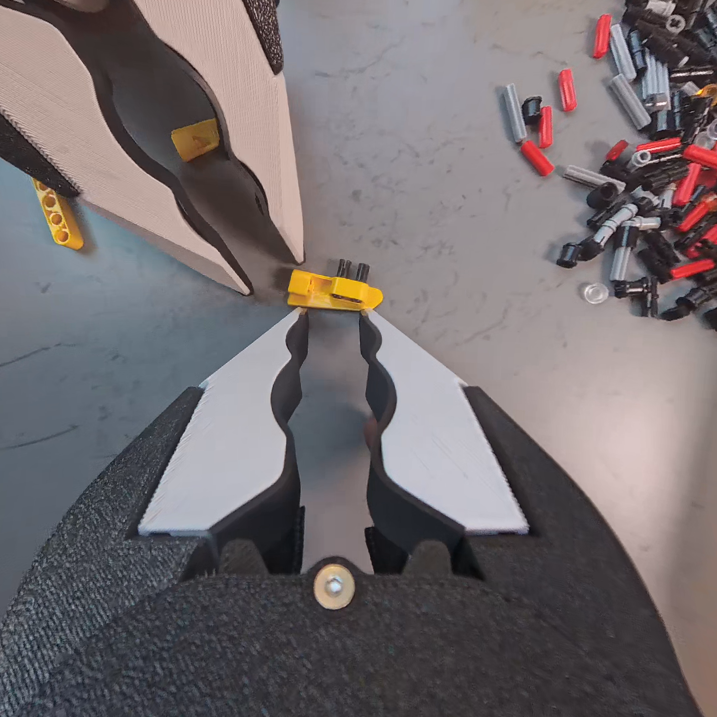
1. Which is farther out, the spot at (532, 473) or the spot at (363, 538)?
spot at (363, 538)
2. How far away does the spot at (336, 196) sit from the point where this was shot? In inches, please. Digits only.
6.2
3. quick q: the spot at (518, 160) under 3.4 inches from the cam?
no
4. I want the one farther from the camera, the spot at (460, 34) or the spot at (475, 523).
spot at (460, 34)
5. Let me know the depth of the spot at (644, 511). In inches, please. Digits only.
6.1
